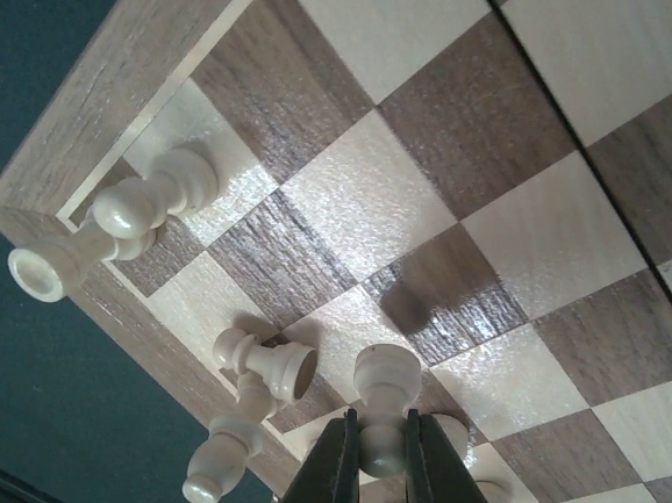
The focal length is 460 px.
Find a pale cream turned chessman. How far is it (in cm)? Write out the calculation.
Pixel: (50, 267)
Edges: (22, 289), (209, 164)
Span in the image = sqrt((209 - 22)^2 + (289 - 164)^2) = 225 px
True span: about 4.9 cm
Distance = focal length * true span / span in the image = 460 * 4.9 / 225 = 10.0 cm
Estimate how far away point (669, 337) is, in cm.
10.2
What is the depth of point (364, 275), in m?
0.114
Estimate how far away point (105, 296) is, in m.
0.139
